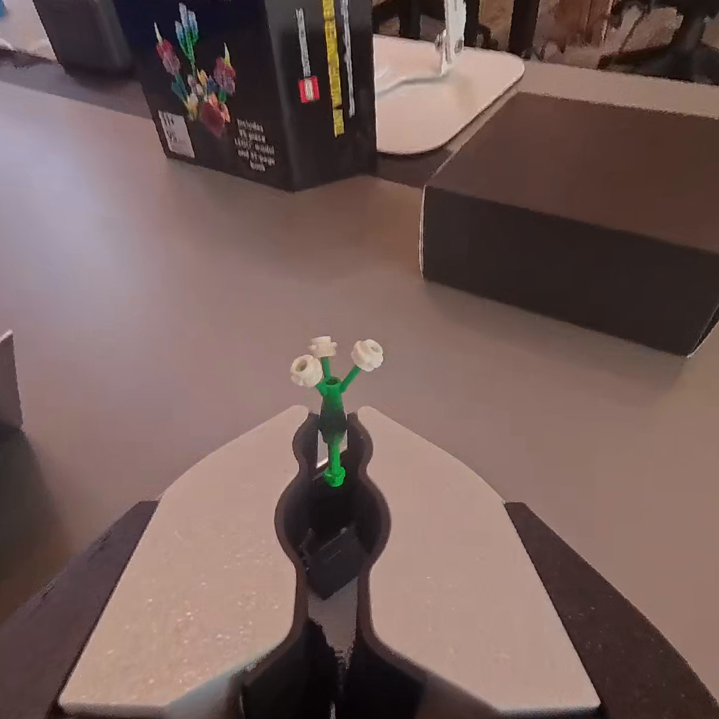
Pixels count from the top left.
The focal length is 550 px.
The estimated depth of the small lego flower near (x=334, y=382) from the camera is 13.4cm.
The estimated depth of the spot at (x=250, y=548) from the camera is 8.1cm.
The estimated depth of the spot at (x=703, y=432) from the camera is 19.9cm.
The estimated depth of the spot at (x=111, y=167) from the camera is 38.9cm.
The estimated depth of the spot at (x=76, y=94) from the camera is 48.8cm.
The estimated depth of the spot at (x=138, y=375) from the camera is 24.2cm.
